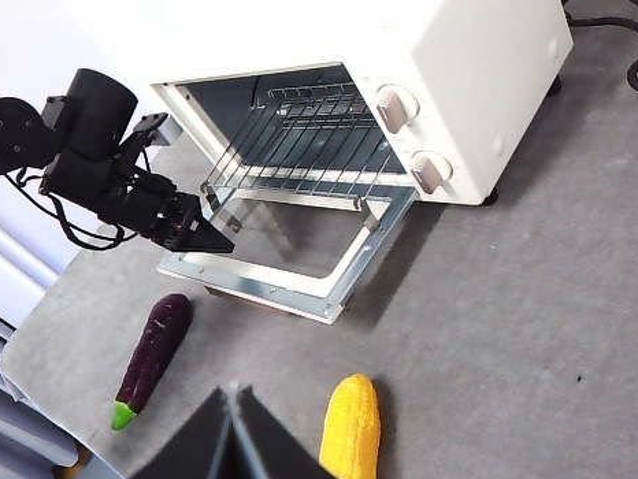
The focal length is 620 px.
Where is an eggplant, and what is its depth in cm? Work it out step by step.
Location: (148, 357)
Edge pixels: (115, 428), (182, 295)
Apparent size = sqrt((182 - 115)**2 + (428 - 295)**2) = 149 px
Real size ~ 16.6 cm
Distance from the camera = focal length * real size / apparent size = 620 * 16.6 / 149 = 69.1 cm
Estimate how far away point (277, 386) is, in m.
0.599
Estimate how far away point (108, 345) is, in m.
0.799
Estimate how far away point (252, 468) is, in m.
0.097
